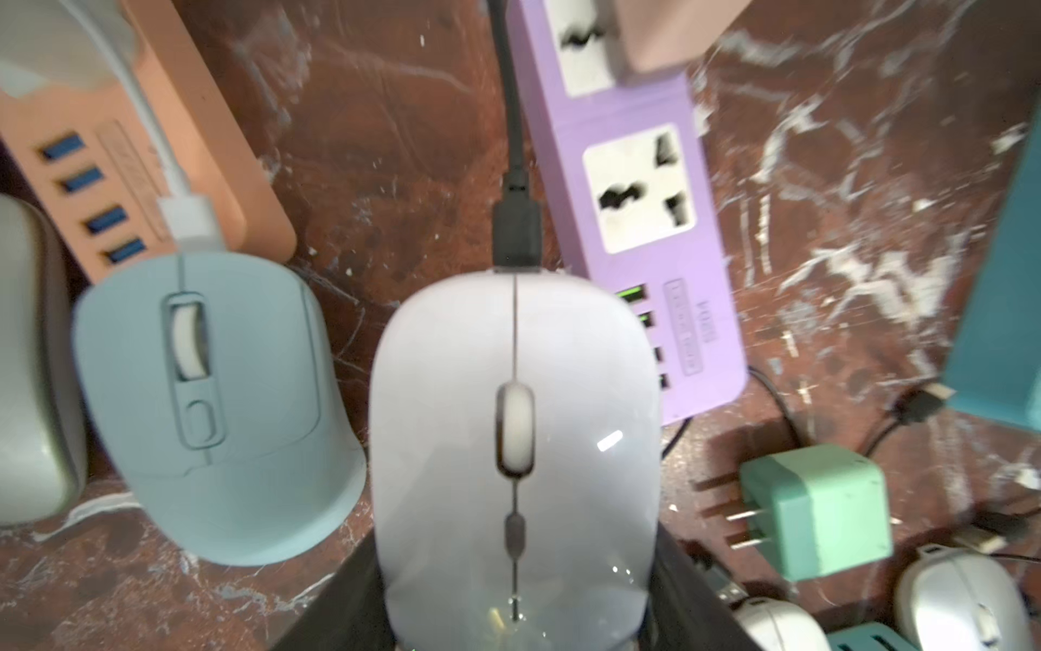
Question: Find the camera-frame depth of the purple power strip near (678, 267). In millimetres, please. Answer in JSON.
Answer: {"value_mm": 129}

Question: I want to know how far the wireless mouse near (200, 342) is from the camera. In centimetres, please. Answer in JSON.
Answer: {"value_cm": 9.7}

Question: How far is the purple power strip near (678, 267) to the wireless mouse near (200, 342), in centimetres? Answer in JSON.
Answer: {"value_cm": 14.6}

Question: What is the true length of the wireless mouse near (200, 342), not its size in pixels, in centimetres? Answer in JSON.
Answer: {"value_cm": 9.4}

